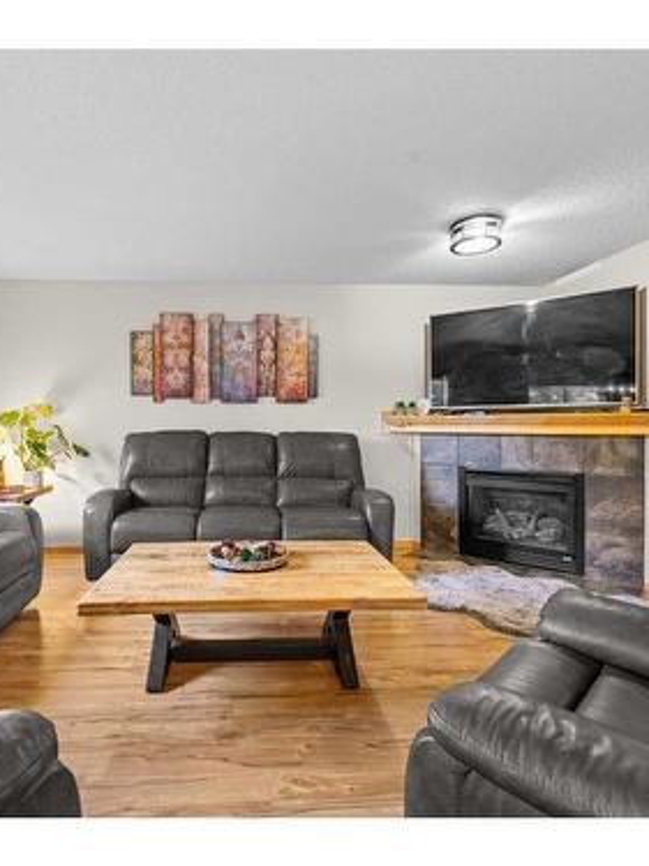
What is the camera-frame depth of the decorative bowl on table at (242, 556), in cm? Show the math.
Edges: (206, 557), (288, 556)
True size across the view ~ 34.3 cm
Size in pixels = sqrt((288 - 206)**2 + (557 - 556)**2) = 82 px
Focal length ~ 490 px
Depth = focal length * true size / size in pixels = 490 * 34.3 / 82 = 205.0 cm
